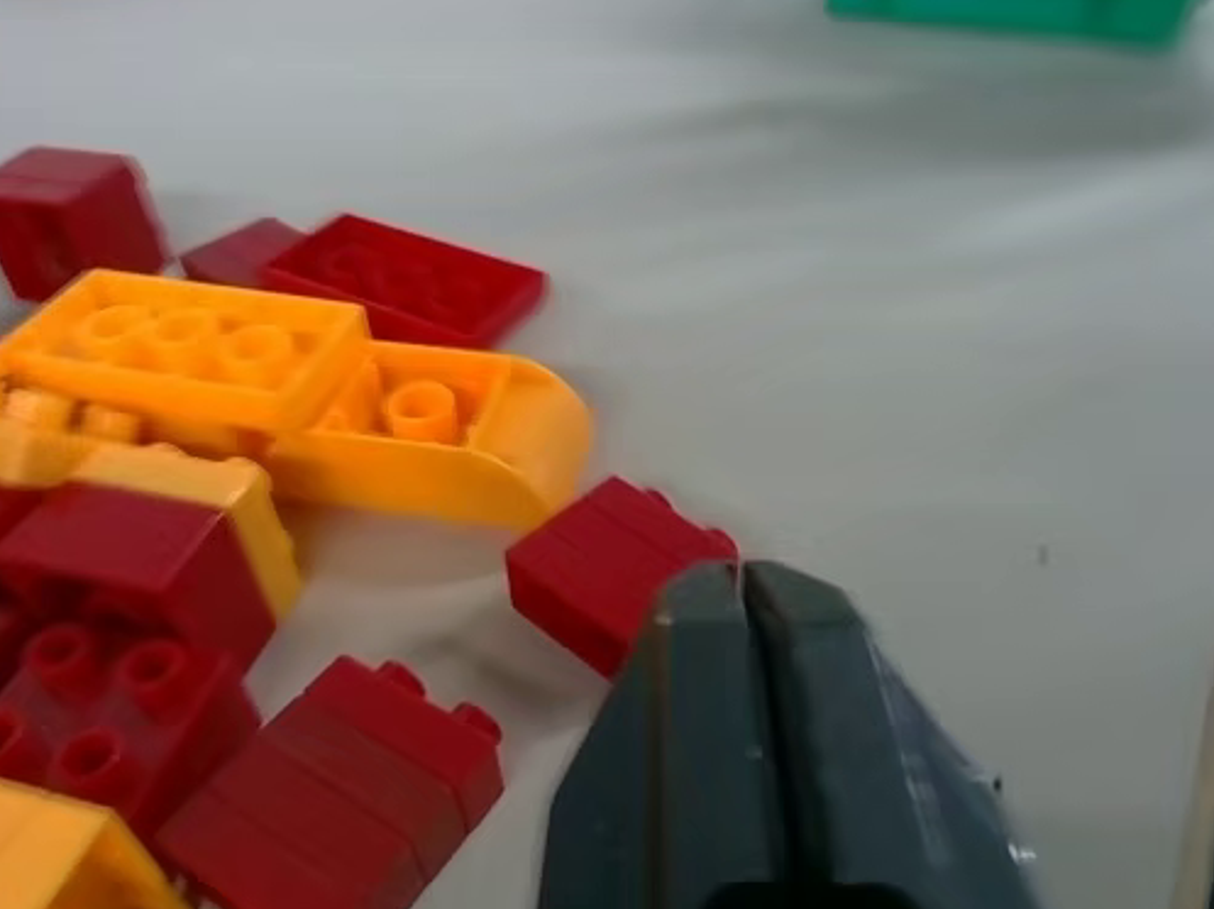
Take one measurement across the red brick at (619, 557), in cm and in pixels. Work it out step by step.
Actual size ≈ 3.2 cm
Opposite edges: (541, 631), (673, 508)
Size in the image = √((673 − 541)² + (631 − 508)²) = 180 px
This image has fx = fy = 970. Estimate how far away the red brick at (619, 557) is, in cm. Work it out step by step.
Depth = focal length × actual size / size in the image = 970 × 3.2 / 180 = 17.2 cm
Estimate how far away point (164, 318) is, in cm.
19.1
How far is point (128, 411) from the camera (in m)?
0.18
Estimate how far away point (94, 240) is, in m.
0.24
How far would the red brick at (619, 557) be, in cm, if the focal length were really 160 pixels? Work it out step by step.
Depth = focal length × actual size / size in the image = 160 × 3.2 / 180 = 2.8 cm
